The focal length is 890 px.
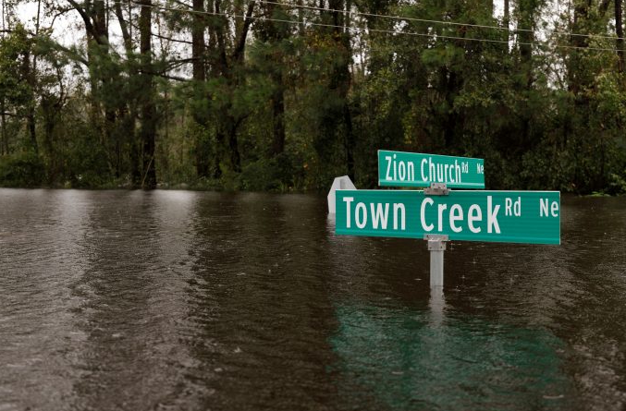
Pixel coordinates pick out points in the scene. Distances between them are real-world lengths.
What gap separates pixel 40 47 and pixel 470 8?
17170 mm

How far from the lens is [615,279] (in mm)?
8147

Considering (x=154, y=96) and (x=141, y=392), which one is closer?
(x=141, y=392)

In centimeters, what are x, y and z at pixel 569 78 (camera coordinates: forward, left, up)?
(2871, -837, 414)

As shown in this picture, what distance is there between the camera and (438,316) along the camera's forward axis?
6278 mm

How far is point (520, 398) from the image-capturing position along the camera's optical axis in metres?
4.11

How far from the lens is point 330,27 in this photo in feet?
106

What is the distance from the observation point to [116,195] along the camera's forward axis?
29090 mm

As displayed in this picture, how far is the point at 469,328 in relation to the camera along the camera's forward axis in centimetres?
582

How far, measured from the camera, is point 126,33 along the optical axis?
42967 millimetres

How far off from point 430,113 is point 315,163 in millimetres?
5769

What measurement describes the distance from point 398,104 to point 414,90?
3.62 ft

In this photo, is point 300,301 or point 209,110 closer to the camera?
point 300,301

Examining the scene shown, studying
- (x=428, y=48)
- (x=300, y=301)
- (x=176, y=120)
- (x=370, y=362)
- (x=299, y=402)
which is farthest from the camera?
(x=176, y=120)

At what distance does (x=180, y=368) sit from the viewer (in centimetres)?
473

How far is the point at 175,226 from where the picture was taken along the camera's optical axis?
47.8ft

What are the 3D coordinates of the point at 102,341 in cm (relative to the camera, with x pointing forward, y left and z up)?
(546, 128, -83)

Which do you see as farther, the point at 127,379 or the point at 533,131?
the point at 533,131

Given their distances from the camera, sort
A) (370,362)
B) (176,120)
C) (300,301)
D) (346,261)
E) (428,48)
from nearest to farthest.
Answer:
(370,362), (300,301), (346,261), (428,48), (176,120)

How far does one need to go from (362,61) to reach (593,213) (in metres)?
15.8

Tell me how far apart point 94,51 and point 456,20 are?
14806mm

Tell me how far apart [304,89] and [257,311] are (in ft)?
87.7

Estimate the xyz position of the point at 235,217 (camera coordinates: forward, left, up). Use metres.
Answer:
(17.07, 1.48, -0.23)
